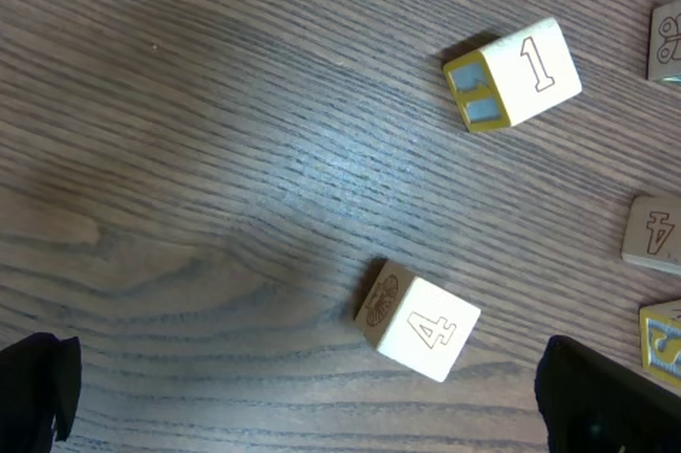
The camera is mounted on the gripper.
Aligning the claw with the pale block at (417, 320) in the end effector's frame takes 45 mm right and 38 mm down.
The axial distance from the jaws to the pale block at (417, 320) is 57 mm.
